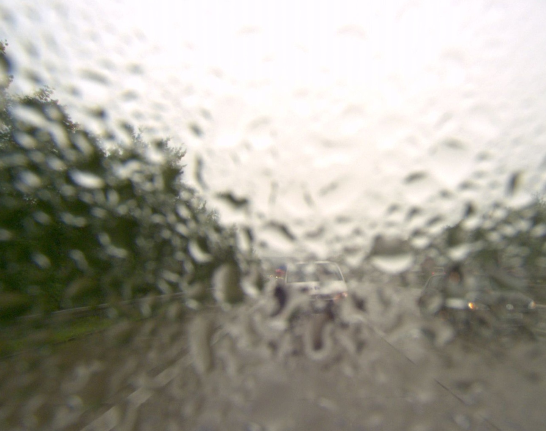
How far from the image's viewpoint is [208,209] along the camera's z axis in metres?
47.3

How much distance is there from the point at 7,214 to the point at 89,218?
125 inches

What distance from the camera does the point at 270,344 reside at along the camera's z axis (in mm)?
8649

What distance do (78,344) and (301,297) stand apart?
5.77 meters

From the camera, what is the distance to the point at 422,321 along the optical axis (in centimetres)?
1148

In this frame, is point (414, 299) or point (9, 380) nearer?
point (9, 380)

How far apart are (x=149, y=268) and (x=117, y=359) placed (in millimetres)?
19571

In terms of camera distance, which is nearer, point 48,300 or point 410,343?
point 410,343

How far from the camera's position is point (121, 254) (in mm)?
22697

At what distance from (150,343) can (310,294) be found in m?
4.72

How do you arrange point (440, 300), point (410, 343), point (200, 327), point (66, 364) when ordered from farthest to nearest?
point (200, 327) → point (440, 300) → point (410, 343) → point (66, 364)

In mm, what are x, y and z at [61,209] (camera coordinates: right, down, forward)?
(-8144, -113, 15846)

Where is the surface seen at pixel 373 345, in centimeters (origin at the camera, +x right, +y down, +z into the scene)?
(223, 289, 807)

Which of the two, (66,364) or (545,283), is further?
(545,283)

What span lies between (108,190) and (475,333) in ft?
52.2

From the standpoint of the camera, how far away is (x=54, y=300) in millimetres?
15532

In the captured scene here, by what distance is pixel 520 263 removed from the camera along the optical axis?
184 ft

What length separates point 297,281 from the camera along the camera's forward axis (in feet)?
38.6

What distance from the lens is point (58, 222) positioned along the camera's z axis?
1597 centimetres

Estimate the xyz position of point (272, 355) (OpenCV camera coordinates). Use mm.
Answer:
(8, 2819, 7399)

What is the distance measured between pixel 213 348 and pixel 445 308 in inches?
249

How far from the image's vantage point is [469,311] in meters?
9.75

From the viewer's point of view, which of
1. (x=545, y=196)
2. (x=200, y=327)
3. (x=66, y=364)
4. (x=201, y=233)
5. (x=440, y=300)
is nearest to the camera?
(x=66, y=364)
